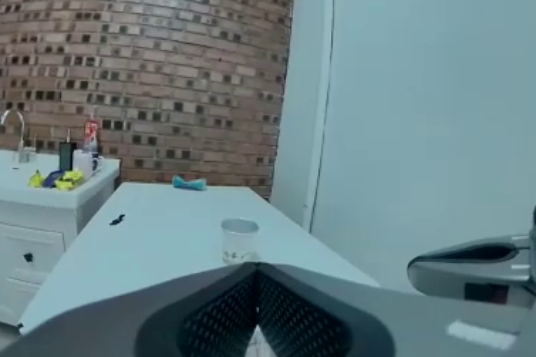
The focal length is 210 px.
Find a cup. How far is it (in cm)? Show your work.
Position in the image: (238, 239)
Endpoints: (222, 241), (258, 241)
Size in pixels = 258 − 222 = 36 px
True size ≈ 6.5 cm
Depth = focal length × true size ÷ size in pixels = 210 × 6.5 ÷ 36 = 37.9 cm
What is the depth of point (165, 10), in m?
0.93
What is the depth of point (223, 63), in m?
1.07
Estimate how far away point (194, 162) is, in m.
1.09
